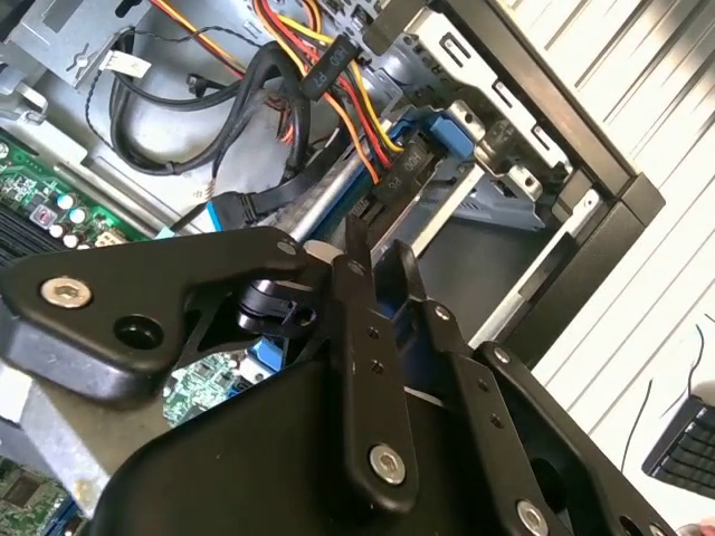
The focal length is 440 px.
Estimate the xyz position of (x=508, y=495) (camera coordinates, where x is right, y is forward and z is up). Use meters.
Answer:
(0.023, 0.066, -0.035)

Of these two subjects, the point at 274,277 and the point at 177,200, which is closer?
the point at 274,277

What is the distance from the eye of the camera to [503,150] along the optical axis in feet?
0.562

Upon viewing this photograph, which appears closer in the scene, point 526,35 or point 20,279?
point 20,279

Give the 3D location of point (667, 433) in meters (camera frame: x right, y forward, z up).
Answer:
(0.407, 0.572, -0.218)

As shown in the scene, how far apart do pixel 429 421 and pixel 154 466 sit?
0.049 meters

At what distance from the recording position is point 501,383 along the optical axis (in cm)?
10.8

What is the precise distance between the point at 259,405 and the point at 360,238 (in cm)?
7.4

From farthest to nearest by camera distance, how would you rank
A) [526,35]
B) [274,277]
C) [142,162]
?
[142,162] > [526,35] > [274,277]

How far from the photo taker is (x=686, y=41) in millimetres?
359

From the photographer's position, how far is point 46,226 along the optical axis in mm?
257

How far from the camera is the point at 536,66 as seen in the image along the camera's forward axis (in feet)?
0.500

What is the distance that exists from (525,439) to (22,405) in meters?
0.096

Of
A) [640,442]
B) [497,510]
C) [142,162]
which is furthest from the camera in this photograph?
[640,442]

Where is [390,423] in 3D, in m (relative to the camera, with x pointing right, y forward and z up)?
(0.005, 0.070, -0.025)

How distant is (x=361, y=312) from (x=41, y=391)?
0.057m

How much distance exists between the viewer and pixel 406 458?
6.6cm

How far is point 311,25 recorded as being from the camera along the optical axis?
0.694ft

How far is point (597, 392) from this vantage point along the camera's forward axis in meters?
0.417

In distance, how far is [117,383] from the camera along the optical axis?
0.206 ft

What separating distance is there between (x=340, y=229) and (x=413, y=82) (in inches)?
3.20

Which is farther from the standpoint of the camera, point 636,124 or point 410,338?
point 636,124

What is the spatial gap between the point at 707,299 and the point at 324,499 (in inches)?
19.96
